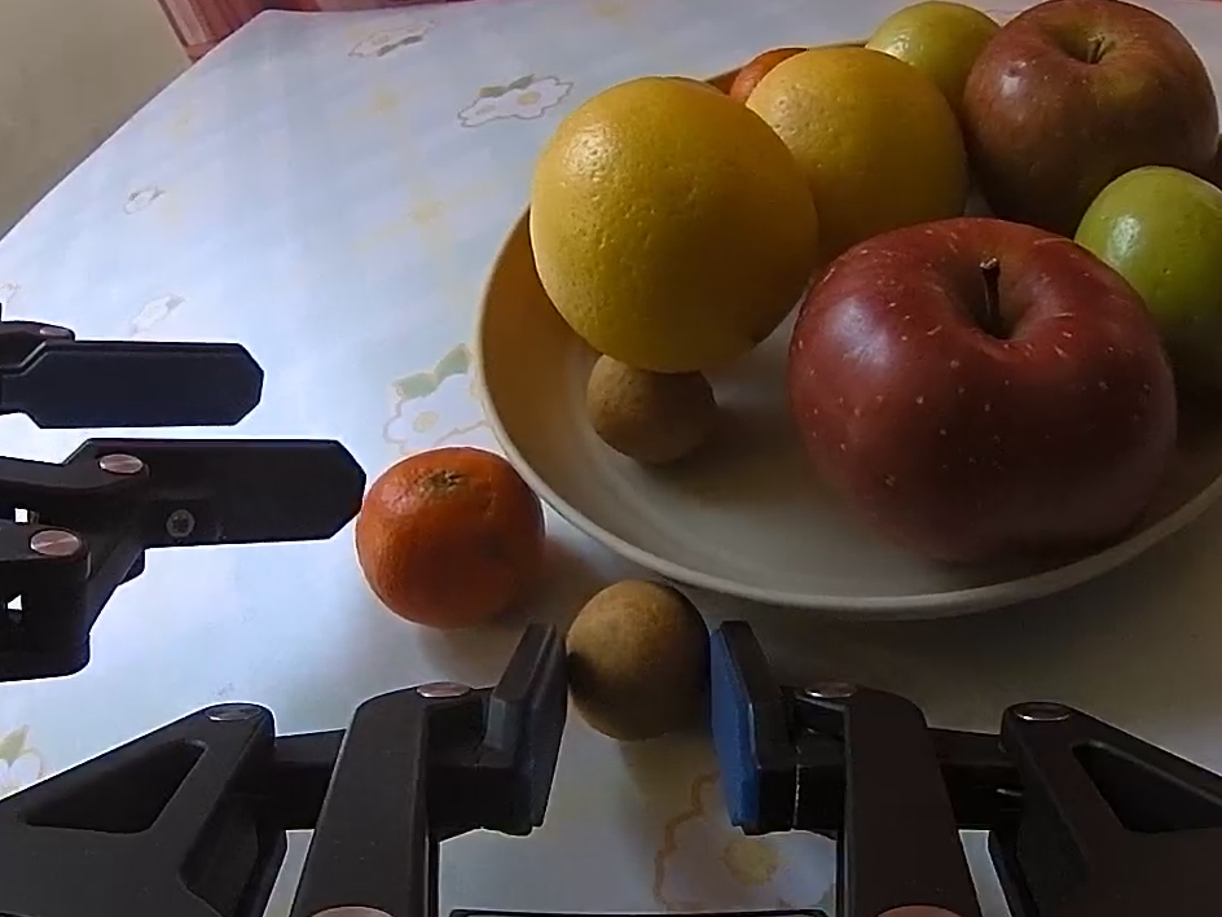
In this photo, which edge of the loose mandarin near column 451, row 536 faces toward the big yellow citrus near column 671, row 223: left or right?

Right.

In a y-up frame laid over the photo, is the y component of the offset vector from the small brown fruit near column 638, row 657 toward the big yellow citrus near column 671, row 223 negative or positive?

Positive.

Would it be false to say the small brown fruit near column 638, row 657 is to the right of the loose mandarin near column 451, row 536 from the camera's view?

No.

